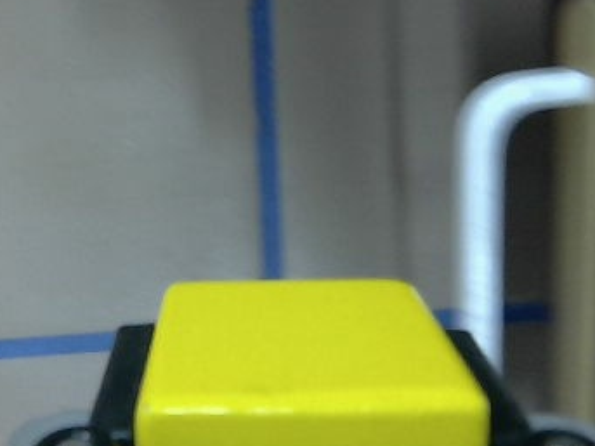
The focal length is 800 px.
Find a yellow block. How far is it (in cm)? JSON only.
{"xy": [323, 405], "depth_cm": 11.5}
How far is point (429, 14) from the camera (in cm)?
36.7
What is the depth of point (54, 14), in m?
0.36
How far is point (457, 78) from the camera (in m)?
0.37
